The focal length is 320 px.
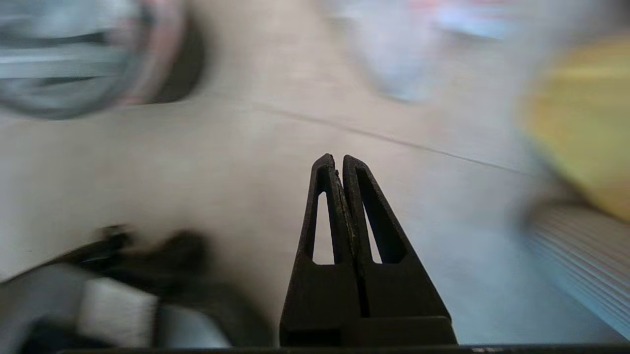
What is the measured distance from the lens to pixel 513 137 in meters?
0.598

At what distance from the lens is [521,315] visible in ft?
2.190

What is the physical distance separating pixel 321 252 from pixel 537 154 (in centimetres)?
45.8

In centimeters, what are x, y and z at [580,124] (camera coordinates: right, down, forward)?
(39.7, -8.1, 47.7)

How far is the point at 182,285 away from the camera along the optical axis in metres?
0.477

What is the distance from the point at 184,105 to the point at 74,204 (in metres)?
0.346

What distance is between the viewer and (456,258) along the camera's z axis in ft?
2.149

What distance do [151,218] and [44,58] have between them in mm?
373

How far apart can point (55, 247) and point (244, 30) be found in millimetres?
648

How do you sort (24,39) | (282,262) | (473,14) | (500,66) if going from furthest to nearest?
1. (282,262)
2. (500,66)
3. (473,14)
4. (24,39)

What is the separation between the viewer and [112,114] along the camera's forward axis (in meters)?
0.647

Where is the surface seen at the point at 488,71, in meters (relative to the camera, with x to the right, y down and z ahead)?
(0.313, -0.195, 0.578)

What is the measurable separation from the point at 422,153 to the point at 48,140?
2.566 ft

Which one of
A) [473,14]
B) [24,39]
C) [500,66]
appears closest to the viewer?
[24,39]

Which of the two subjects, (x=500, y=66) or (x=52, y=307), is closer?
(x=52, y=307)

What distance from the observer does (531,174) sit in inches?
23.99

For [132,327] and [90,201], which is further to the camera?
[90,201]

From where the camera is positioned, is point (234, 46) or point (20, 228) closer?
point (234, 46)

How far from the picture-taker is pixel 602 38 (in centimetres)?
55.2

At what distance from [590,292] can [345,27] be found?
52.7 centimetres

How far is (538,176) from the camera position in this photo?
0.609 meters

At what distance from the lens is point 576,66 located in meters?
0.473

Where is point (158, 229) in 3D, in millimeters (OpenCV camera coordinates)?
(-349, 113, 692)
